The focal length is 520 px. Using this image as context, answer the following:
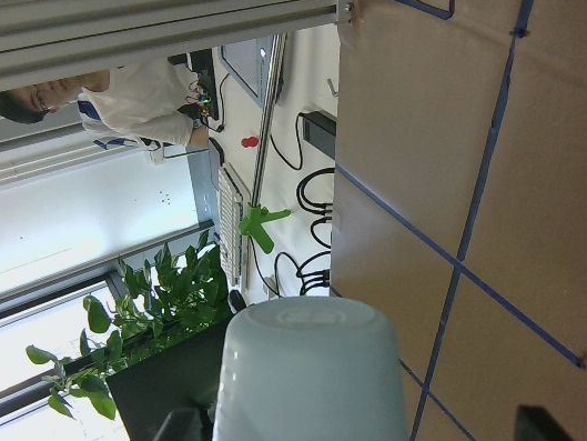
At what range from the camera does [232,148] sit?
125.9 centimetres

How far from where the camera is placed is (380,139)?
61.5 centimetres

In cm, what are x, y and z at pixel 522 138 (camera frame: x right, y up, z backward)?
(19.6, 7.1, -43.7)

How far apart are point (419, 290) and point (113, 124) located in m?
1.240

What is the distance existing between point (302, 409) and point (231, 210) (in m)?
1.193

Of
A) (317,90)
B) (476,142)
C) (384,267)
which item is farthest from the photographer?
(317,90)

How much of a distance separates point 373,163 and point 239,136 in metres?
0.607

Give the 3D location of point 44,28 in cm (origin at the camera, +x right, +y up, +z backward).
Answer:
(-19.8, 15.3, -42.3)

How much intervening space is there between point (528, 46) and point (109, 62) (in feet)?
1.153

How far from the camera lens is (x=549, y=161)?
16.56 inches

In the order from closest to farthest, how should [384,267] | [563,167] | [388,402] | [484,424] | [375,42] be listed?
1. [388,402]
2. [563,167]
3. [375,42]
4. [484,424]
5. [384,267]

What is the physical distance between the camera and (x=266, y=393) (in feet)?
0.503

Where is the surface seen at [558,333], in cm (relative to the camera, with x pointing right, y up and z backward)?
(24.9, -10.6, -47.2)

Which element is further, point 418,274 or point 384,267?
point 384,267

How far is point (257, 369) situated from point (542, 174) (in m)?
0.364

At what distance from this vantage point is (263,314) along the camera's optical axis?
0.564 feet

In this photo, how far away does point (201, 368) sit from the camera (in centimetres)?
107.3

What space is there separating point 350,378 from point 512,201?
0.374 m

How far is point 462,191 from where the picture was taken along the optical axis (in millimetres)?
523

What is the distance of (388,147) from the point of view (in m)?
0.605

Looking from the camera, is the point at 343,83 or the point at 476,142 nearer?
the point at 476,142

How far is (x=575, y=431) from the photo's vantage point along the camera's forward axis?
495 millimetres

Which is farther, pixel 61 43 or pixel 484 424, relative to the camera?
pixel 484 424
